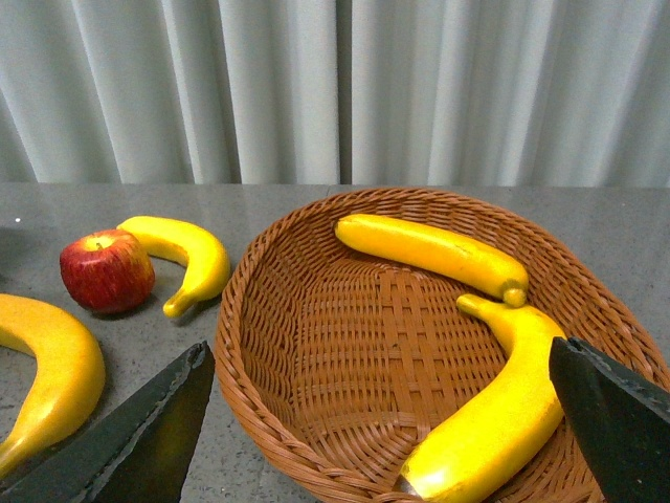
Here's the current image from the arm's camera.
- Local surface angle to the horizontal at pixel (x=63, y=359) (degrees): 9
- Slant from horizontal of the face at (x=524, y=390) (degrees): 2
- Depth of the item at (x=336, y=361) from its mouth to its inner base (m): 0.056
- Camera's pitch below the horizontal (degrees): 30
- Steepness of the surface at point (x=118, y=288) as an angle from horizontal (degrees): 82
